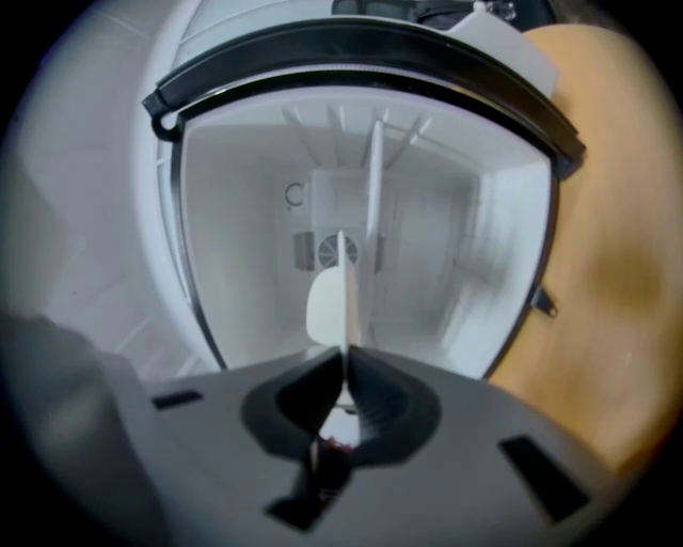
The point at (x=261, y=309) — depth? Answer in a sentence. The distance from the camera to the point at (x=261, y=309) is 27.0 centimeters.
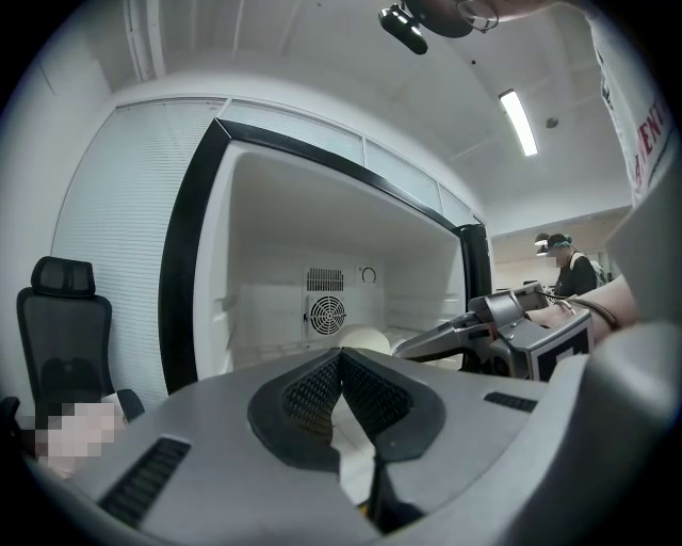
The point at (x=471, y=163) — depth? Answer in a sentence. The distance from the camera to the point at (x=471, y=163) is 183.2 centimeters.
